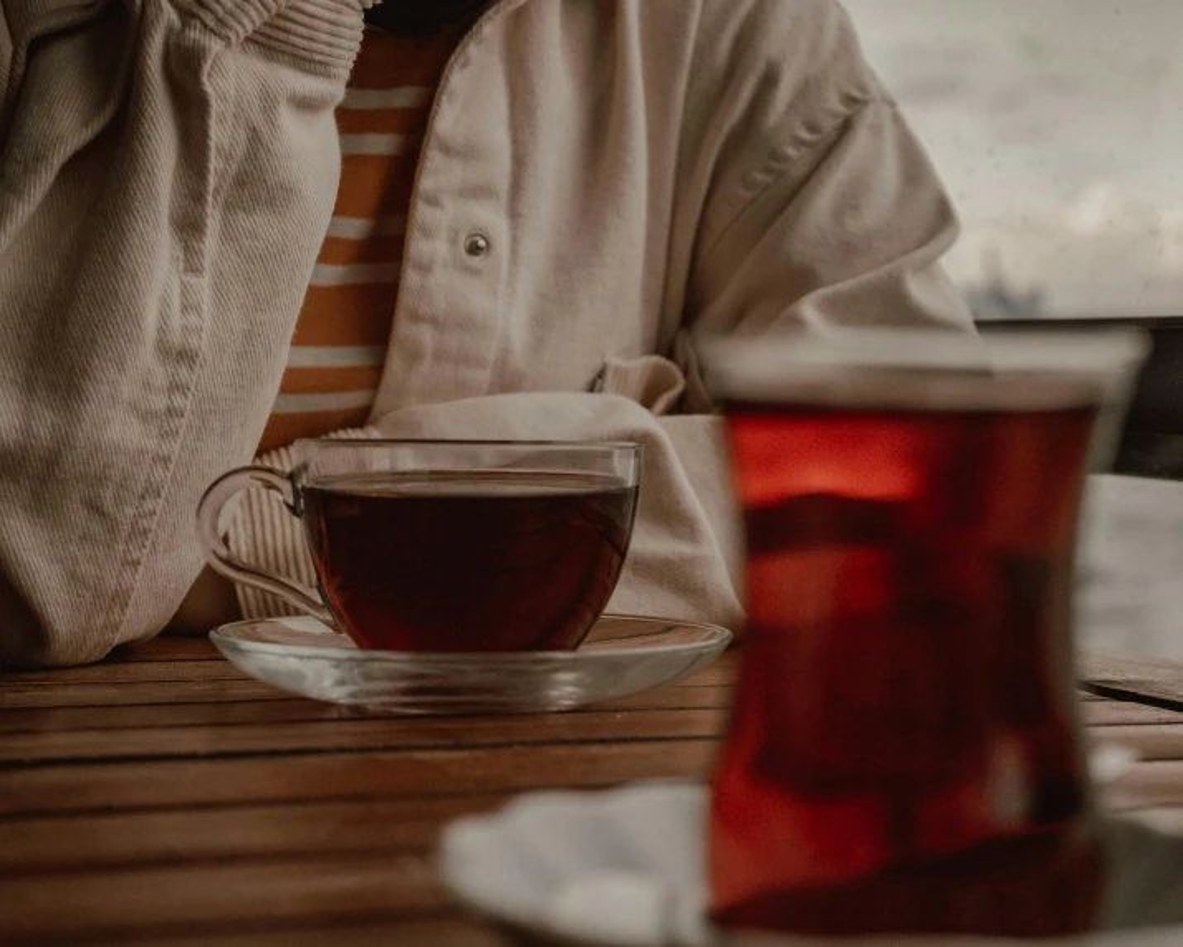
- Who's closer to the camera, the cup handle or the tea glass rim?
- the tea glass rim
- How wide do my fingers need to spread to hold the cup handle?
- 26 millimetres
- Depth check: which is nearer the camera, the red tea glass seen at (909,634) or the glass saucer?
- the red tea glass
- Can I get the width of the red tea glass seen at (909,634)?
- 52 millimetres
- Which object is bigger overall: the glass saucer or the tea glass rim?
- the glass saucer
